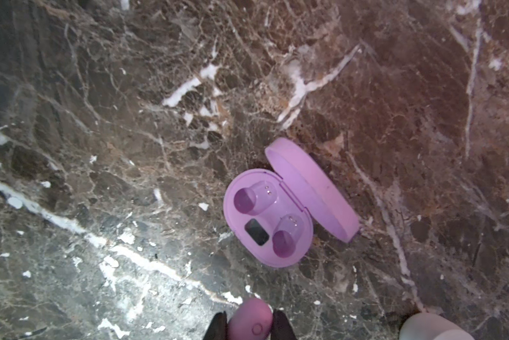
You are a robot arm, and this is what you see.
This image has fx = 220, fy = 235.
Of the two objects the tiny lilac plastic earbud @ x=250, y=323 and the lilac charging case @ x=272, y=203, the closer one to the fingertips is the tiny lilac plastic earbud.
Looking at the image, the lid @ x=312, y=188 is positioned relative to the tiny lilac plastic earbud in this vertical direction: up.
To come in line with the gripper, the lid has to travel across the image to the left.
